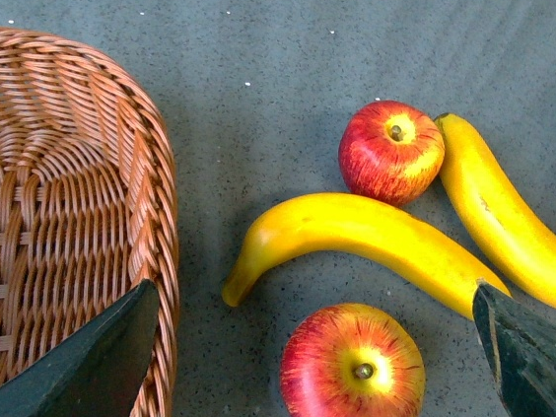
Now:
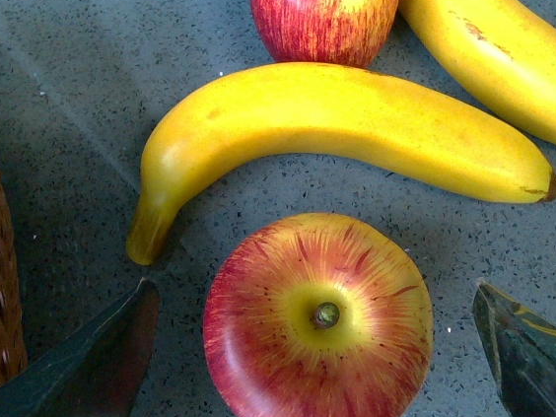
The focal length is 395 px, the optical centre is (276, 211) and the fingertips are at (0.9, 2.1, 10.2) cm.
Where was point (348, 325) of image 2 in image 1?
[377, 380]
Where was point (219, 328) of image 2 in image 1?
[301, 363]
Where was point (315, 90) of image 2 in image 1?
[374, 220]
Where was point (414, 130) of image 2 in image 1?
[432, 263]
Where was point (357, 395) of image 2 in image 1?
out of view
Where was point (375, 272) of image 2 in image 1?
[398, 352]
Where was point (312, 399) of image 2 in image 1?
out of view
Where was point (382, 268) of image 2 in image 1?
[402, 351]
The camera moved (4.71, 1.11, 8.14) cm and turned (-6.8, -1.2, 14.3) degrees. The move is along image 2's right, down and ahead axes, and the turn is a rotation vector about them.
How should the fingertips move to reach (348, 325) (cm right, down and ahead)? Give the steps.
In image 1: (377, 380)
Lens distortion: small
With the camera's turn undone = (377, 380) rotated by (6.8, 1.2, -14.3) degrees = (414, 299)
Shift in x = 414 - 348 = 66 px
Pixels from centre = 414 - 276 = 138 px
Depth = (focal length · move right - pixels from centre · move ahead) / shift = (395 · 4.71 - 138 · 8.14) / 66 = (1860.45 - 1123.32) / 66 = 737.13 / 66 = 11.2 cm
Right of the camera = (x - centre x) · depth / focal length = (348 - 276) · 11.2 / 395 = 2.0 cm
Down from the camera = (y - centre y) · depth / focal length = (325 - 211) · 11.2 / 395 = 3.2 cm
From the fingertips = (right, down, depth) - fingertips = (2.0, 3.2, 11.2) - (0.9, 2.1, 10.2) = (1.1, 1.1, 1.0) cm
Would the fingertips close on that exact spot? maybe
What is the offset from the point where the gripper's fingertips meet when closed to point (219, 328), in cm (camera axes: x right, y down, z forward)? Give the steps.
In image 1: (301, 363)
Lens distortion: small
With the camera's turn undone = (301, 363) rotated by (6.8, 1.2, -14.3) degrees = (338, 301)
Shift in x = 338 - 219 = 119 px
Pixels from centre = 338 - 276 = 62 px
Depth = (focal length · move right - pixels from centre · move ahead) / shift = (395 · 4.71 - 62 · 8.14) / 119 = (1860.45 - 504.68) / 119 = 1355.77 / 119 = 11.4 cm
Right of the camera = (x - centre x) · depth / focal length = (219 - 276) · 11.4 / 395 = -1.6 cm
Down from the camera = (y - centre y) · depth / focal length = (328 - 211) · 11.4 / 395 = 3.4 cm
From the fingertips = (right, down, depth) - fingertips = (-1.6, 3.4, 11.4) - (0.9, 2.1, 10.2) = (-2.5, 1.3, 1.2) cm
Would the fingertips close on that exact spot? maybe
